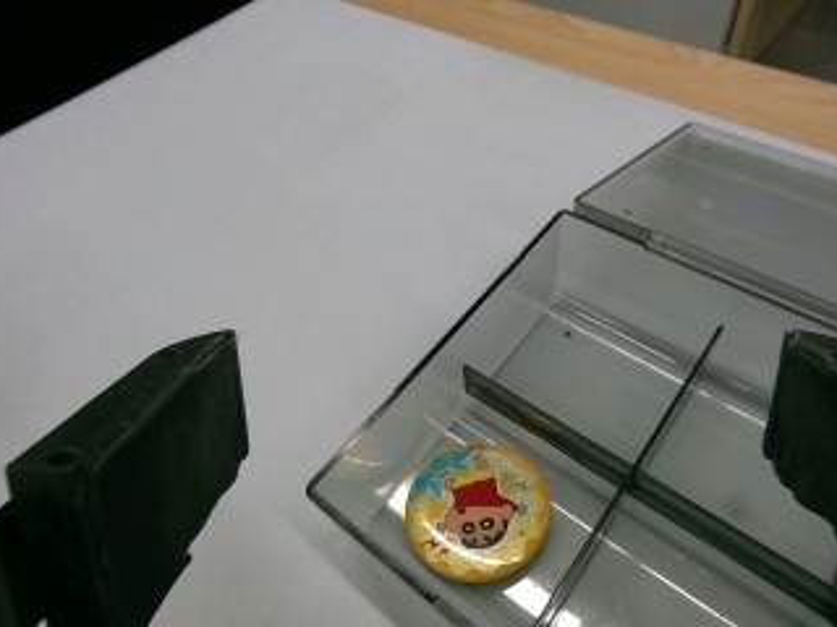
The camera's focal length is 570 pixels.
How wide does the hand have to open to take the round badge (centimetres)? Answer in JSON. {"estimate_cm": 4.3}
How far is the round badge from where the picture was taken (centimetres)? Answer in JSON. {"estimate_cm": 17.1}
